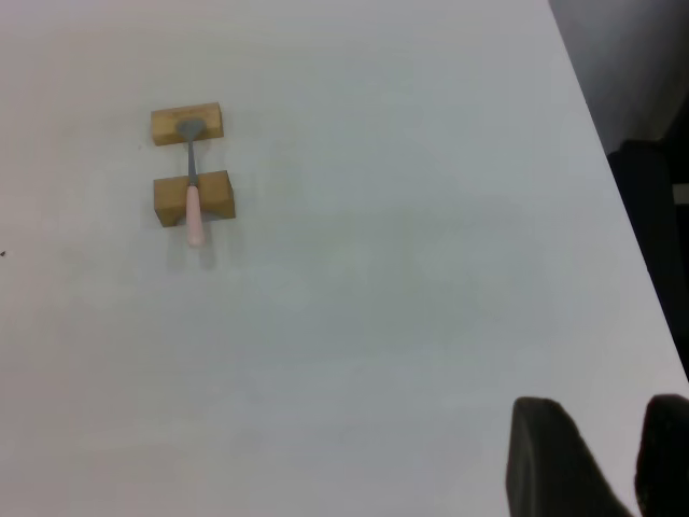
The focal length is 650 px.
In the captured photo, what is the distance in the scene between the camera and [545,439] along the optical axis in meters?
0.105

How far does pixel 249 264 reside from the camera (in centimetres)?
52.6

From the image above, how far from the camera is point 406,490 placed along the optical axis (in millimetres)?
440

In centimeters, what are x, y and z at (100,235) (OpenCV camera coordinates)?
(-19.6, -2.4, 54.2)

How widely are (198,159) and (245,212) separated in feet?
0.234

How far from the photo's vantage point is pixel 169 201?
527 mm

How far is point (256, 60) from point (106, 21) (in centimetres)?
16.3

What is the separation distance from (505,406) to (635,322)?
123 millimetres

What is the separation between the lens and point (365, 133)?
0.589 m

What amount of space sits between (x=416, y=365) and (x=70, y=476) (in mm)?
251

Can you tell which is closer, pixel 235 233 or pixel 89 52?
pixel 235 233

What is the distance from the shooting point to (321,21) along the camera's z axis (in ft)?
2.158

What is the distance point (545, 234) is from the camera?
21.06 inches

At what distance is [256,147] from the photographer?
583 mm

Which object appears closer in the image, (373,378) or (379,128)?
(373,378)

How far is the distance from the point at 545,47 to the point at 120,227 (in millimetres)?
429

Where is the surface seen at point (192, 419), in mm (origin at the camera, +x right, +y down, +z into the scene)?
(-104, 110, 466)

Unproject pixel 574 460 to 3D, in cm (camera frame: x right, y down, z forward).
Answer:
(3.5, 2.9, 9.9)

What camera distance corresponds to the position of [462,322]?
0.498m

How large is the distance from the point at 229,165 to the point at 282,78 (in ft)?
0.360
